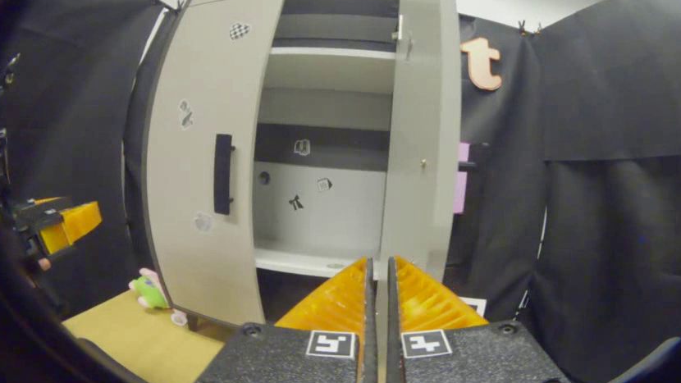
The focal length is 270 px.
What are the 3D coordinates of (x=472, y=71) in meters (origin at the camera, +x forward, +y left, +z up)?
(0.861, -0.525, 0.541)

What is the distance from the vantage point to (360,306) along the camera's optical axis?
98mm

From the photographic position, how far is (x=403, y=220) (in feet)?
0.891

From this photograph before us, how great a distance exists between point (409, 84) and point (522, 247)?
3.513 ft

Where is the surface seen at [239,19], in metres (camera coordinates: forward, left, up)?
(0.379, 0.212, 0.361)

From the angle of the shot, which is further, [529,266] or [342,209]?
[529,266]

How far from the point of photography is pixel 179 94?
0.403 m

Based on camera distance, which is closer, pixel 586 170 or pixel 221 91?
pixel 221 91

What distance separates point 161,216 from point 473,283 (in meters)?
1.159

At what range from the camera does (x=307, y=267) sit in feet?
1.630

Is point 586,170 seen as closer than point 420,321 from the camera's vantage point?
No

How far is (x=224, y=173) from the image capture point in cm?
39.0

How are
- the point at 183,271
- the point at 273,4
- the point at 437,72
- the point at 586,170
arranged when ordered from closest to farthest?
the point at 437,72 < the point at 273,4 < the point at 183,271 < the point at 586,170

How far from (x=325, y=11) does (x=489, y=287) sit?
130.9cm

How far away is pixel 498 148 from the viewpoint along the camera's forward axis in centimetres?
89.4

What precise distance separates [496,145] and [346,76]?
2.366 feet

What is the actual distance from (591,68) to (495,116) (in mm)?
478

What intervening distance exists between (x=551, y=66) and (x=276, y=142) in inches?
45.32

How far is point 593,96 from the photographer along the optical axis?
547mm

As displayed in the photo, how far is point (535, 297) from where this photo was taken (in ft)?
3.030

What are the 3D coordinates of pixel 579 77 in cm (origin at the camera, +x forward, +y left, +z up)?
(58.9, -89.1, 45.5)

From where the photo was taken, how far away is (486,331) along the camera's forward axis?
0.064 metres

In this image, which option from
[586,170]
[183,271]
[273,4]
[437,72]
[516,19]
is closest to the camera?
[437,72]
